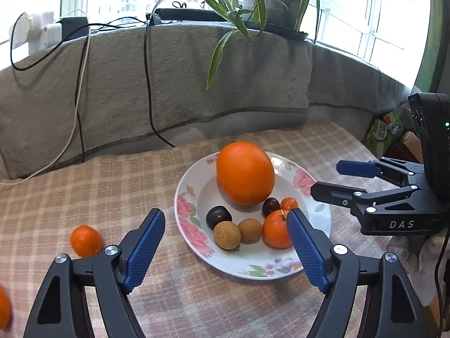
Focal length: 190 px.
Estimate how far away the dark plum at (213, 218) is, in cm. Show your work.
True size ~ 2.6 cm
Edge pixels: (206, 222), (228, 211)
Size in the image = sqrt((228 - 206)**2 + (222 - 211)**2) = 25 px
Distance = focal length * true size / size in the image = 190 * 2.6 / 25 = 19.8 cm
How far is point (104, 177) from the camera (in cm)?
24.1
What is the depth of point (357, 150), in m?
0.369
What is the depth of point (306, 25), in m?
1.060
